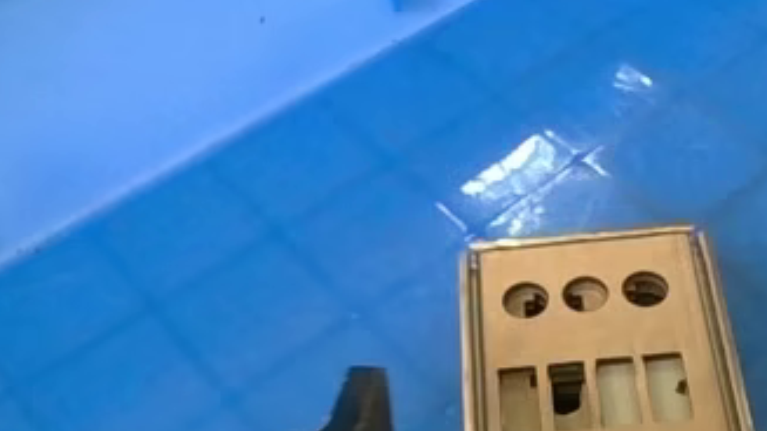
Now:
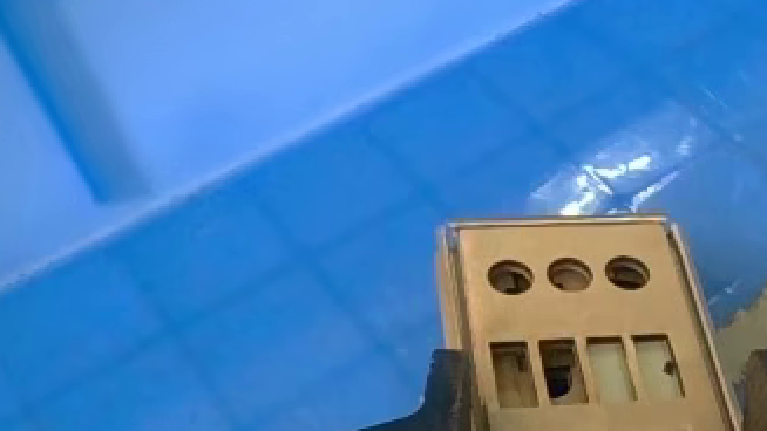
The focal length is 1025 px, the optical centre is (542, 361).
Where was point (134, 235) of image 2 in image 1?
out of view
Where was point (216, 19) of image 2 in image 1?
[42, 70]
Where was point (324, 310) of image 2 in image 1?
[171, 360]
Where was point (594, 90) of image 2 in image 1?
[448, 117]
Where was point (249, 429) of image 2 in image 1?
out of view
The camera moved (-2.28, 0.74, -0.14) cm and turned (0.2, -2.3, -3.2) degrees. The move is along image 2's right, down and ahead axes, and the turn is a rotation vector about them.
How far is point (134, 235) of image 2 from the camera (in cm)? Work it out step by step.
In image 1: out of view, so can't triangulate
Depth by eye ≈ 23.5 cm
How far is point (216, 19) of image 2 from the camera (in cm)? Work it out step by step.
In image 1: (42, 70)
Lens distortion: small
Corrected for the turn = (42, 70) rotated by (-0.2, 2.3, 3.2) degrees = (109, 53)
Disparity in x = 109 - 216 = -107 px
Pixels from centre = 109 - 542 = -433 px
Depth = (focal length × move right - pixels from centre × move ahead) / disparity = (1025 × (-2.28) - (-433) × (-0.14)) / (-107) = (-2337 - 60.62) / (-107) = -2397.62 / (-107) = 22.4 cm
